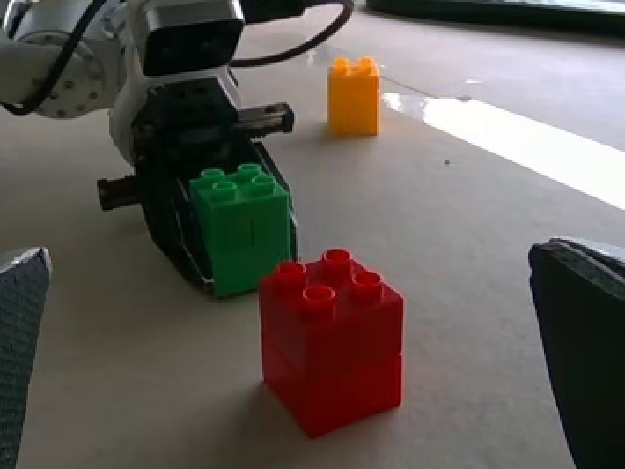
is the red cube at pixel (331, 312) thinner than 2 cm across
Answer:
no
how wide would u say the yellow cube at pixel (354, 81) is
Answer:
I'd say 3.1 cm.
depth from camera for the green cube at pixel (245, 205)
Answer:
25.4 cm from the camera.
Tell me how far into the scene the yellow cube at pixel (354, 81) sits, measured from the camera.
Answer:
Somewhere near 41.3 cm.
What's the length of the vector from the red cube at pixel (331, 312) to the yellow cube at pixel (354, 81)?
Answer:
That's roughly 25.1 cm.
